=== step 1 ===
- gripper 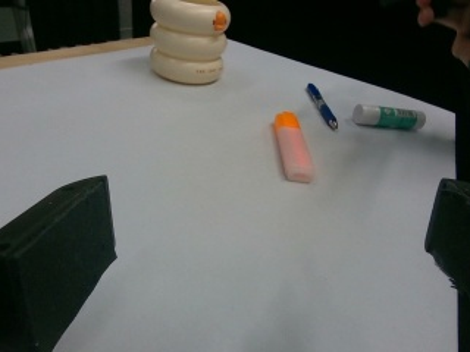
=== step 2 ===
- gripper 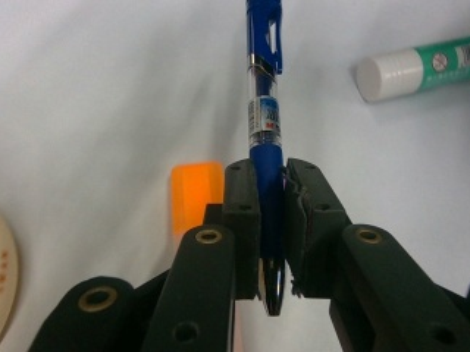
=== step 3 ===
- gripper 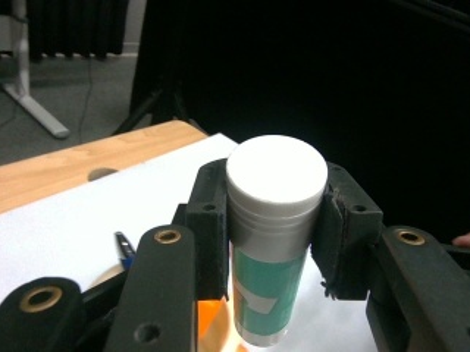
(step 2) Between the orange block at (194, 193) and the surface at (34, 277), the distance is 8.7 cm.
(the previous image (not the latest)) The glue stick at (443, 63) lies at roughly 17.3 cm from the camera.
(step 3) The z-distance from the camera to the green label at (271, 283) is 10.6 cm.
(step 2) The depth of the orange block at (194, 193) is 14.9 cm.
